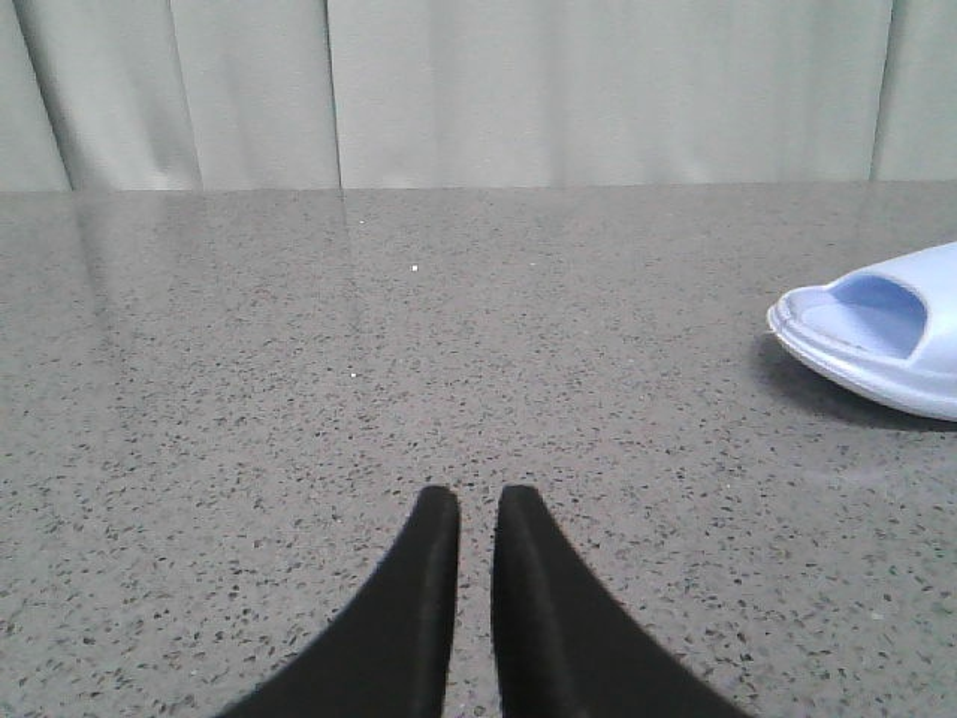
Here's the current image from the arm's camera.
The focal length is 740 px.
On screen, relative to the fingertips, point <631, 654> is lower.
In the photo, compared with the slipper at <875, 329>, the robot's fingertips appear lower.
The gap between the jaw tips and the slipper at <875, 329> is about 25.4 centimeters.
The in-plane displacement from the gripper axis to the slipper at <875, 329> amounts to 16.7 centimeters right and 3.6 centimeters down.
